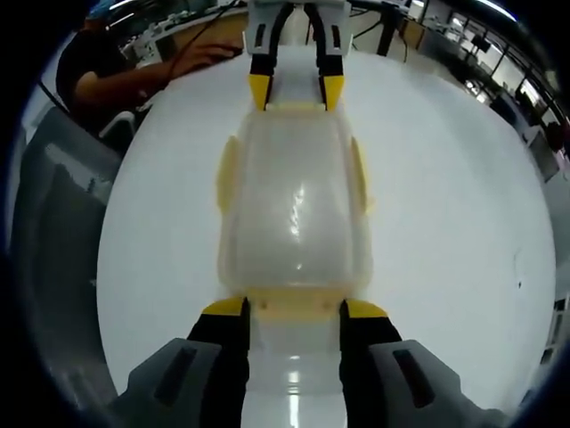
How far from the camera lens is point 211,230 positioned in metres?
0.14

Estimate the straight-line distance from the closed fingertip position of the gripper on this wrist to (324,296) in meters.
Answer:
0.01

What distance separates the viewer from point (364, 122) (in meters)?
0.18

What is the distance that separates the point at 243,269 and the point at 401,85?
351 mm

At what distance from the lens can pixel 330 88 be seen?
149 mm

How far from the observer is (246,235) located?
132 millimetres

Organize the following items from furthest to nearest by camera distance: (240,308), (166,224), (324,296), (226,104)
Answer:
(226,104) → (166,224) → (324,296) → (240,308)

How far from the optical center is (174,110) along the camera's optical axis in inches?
7.77

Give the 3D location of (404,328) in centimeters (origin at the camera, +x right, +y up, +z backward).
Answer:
(8.9, -8.9, -11.2)

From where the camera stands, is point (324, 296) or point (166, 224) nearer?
point (324, 296)

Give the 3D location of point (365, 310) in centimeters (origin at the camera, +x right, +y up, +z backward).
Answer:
(3.9, -5.1, -8.9)

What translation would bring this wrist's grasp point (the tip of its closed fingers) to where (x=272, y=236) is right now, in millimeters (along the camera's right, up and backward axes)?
(-26, 41, -4)

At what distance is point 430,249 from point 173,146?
282 mm

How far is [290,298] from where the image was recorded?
0.12 metres

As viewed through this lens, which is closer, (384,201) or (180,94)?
(384,201)

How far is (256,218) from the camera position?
0.14 metres

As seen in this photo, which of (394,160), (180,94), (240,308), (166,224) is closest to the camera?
(240,308)

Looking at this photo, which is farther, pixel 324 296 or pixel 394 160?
pixel 394 160

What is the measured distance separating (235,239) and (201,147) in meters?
0.11

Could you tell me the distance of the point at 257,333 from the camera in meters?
0.11

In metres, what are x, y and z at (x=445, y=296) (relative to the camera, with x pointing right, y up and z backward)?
(0.138, -0.072, -0.118)

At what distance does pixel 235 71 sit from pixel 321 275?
1.018 feet

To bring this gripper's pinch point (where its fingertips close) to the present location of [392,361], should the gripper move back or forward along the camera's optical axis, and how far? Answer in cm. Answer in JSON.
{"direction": "back", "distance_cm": 8.5}

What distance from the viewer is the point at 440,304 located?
0.380 feet

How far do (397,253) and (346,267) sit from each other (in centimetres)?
4.8

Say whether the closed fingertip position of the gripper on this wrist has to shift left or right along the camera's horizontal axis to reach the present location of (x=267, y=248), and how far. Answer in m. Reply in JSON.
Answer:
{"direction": "left", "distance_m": 0.029}

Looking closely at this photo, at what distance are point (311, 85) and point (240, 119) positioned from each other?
107 mm
